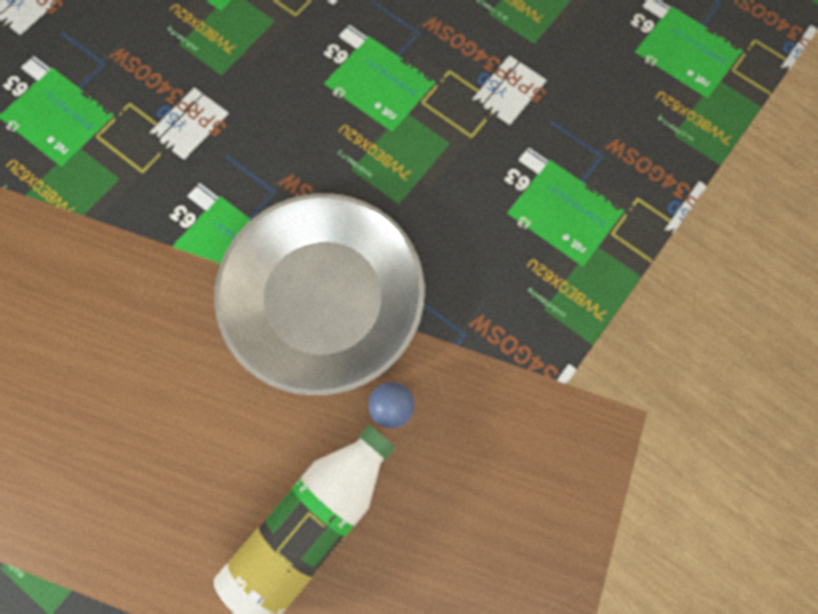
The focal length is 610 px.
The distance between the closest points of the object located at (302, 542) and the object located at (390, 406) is 0.6 centimeters.
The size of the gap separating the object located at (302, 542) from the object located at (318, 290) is 3.4 centimeters.
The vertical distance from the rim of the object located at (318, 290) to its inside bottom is 2.1 centimeters.
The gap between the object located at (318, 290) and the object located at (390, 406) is 0.7 centimeters.
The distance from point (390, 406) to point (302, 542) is 12.4 centimeters.
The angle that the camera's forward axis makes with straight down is 15°.
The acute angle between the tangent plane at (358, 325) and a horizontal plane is 0°.
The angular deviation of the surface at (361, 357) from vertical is 60°.
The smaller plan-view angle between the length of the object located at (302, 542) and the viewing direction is 37°.
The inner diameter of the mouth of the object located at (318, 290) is 17.8 centimeters.
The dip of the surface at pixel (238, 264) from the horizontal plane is 34°.
